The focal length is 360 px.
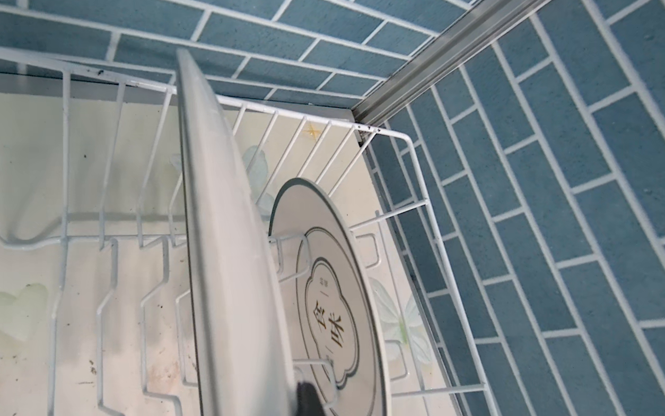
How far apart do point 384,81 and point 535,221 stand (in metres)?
0.245

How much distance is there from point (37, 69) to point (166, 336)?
23.1cm

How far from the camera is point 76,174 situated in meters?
0.247

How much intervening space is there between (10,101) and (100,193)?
0.297ft

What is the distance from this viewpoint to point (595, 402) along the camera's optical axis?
1.364ft

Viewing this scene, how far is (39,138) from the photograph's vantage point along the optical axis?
236 millimetres

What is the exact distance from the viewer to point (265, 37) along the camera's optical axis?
337 millimetres

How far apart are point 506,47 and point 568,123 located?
0.345 ft

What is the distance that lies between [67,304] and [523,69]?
1.598 feet

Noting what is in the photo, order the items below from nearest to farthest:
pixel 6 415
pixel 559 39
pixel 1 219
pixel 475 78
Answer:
pixel 6 415 < pixel 1 219 < pixel 559 39 < pixel 475 78

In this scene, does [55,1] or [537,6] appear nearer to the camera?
[55,1]

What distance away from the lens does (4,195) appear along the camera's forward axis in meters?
0.212

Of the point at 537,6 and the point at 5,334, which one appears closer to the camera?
the point at 5,334

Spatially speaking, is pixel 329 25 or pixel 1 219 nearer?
pixel 1 219

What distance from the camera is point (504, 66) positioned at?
1.465 feet

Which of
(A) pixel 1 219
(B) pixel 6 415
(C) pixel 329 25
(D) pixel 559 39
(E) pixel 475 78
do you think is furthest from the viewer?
(E) pixel 475 78

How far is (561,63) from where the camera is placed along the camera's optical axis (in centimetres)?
40.9

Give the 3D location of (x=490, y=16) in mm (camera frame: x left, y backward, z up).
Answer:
(-168, -424, 198)

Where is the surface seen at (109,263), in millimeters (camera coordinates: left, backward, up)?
(166, -244, -40)

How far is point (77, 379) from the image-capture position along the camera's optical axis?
0.690 feet

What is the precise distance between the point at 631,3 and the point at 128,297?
498 mm

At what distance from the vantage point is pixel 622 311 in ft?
1.292

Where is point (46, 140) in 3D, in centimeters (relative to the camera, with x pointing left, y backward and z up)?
(21.8, -24.0, 4.7)
